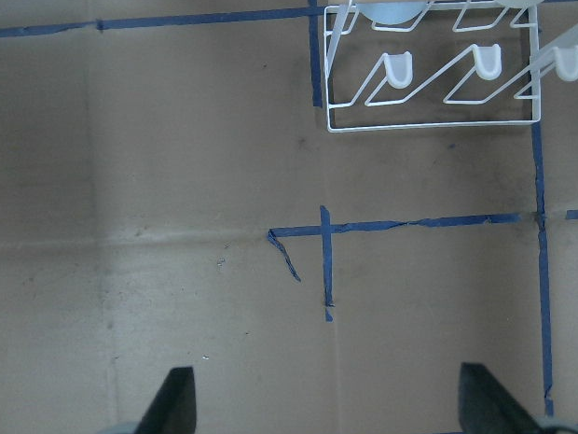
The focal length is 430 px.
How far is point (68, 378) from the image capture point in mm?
483

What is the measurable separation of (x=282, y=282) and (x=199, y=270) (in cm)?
9.4

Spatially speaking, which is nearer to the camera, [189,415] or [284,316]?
[189,415]

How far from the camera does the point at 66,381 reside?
483 mm

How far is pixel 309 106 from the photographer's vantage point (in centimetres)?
47.6

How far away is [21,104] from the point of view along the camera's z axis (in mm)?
479

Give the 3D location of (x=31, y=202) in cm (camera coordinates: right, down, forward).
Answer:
(-28.4, -1.6, 48.0)

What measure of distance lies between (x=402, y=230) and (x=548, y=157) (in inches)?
7.09

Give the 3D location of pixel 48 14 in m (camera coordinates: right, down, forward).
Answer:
(-0.264, -0.223, 0.477)

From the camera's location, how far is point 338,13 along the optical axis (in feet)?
1.08

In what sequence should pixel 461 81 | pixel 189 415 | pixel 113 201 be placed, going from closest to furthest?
pixel 189 415 < pixel 461 81 < pixel 113 201

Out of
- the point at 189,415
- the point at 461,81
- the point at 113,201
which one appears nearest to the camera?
the point at 189,415

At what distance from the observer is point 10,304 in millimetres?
482

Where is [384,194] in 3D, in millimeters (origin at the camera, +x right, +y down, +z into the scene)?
(105, -25, 477)

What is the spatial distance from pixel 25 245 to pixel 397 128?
430mm

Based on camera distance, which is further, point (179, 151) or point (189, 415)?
point (179, 151)

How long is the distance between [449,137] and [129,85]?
1.170ft

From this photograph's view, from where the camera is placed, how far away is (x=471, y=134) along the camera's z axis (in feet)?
1.56

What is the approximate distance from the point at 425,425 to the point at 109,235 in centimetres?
40.9

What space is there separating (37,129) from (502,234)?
1.725 feet

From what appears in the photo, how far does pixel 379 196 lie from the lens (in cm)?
47.7

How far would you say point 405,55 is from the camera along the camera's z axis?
0.31 meters
